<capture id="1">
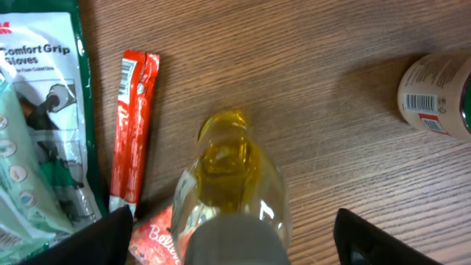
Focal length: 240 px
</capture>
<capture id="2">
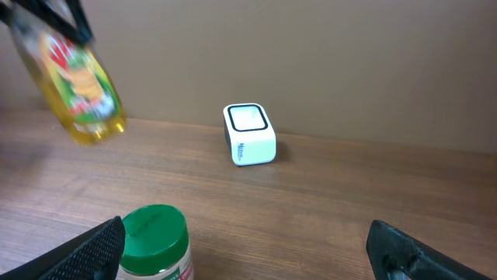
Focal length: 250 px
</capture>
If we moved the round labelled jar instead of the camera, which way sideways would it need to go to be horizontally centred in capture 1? left
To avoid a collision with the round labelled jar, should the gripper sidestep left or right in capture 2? right
